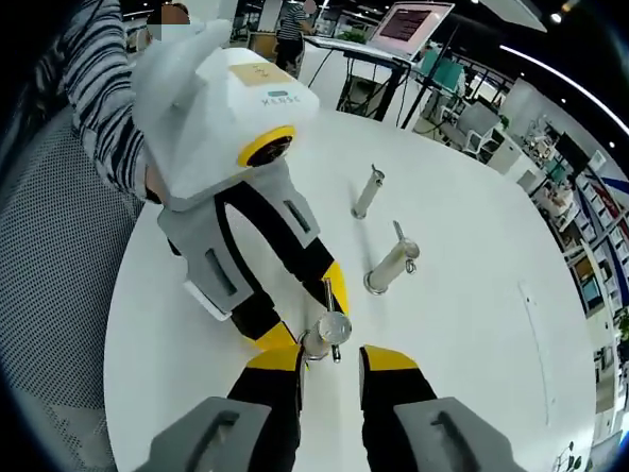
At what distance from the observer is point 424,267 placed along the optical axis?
0.241m

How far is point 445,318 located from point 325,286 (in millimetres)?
156

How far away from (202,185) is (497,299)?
1.206ft

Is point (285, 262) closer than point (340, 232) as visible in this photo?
Yes

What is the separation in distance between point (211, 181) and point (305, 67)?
201.0 cm

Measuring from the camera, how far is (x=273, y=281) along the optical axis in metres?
0.192

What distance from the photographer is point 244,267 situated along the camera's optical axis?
0.120 m

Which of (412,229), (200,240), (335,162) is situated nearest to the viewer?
(200,240)

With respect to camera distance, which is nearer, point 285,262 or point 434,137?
point 285,262

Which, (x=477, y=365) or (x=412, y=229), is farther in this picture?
(x=412, y=229)

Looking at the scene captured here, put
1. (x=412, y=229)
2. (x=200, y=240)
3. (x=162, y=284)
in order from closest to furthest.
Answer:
(x=200, y=240), (x=162, y=284), (x=412, y=229)

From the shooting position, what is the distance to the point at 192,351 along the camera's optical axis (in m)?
0.139

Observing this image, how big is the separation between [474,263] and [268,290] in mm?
287

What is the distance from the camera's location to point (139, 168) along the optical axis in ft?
0.309

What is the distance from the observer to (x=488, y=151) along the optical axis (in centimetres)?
242.2

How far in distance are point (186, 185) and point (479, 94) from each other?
6284 mm

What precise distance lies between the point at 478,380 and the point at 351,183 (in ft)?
0.991

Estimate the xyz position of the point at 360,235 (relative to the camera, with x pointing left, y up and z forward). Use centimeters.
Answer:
(-5.1, 0.1, 24.7)

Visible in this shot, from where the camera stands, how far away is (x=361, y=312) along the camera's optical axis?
0.629 ft

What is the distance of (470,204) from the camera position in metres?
0.370

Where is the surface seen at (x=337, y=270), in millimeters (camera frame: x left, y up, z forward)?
(-16, -25, 159)

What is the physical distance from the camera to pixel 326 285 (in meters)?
0.150

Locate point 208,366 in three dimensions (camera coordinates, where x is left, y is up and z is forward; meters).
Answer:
(0.081, -0.097, 0.136)
